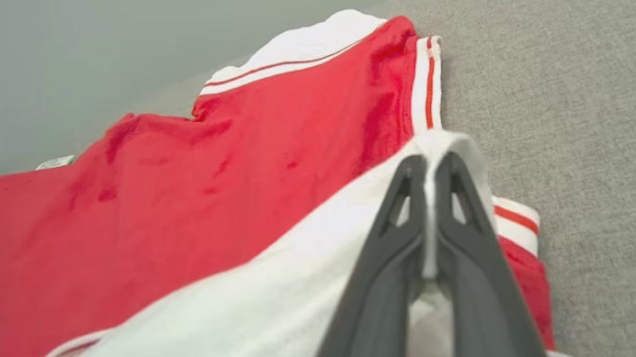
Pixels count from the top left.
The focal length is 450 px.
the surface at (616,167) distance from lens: 6.3 inches
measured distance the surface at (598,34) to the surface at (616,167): 3.5 inches
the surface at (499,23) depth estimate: 10.1 inches
